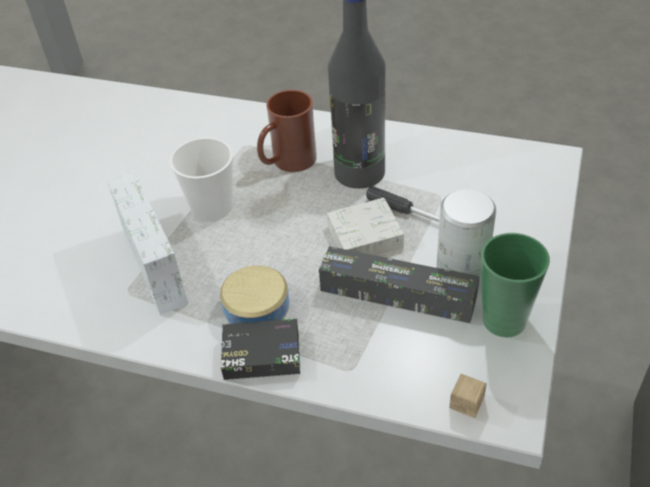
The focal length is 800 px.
From the camera's viewpoint, the farther of the surface at <217, 196> and the can at <465, 230> is the surface at <217, 196>.
From the camera's viewpoint, the farther of the surface at <293, 12> and the box at <399, 284> is the surface at <293, 12>.
From the camera's viewpoint, the farther of the surface at <50, 458> and the surface at <350, 258> is the surface at <50, 458>.
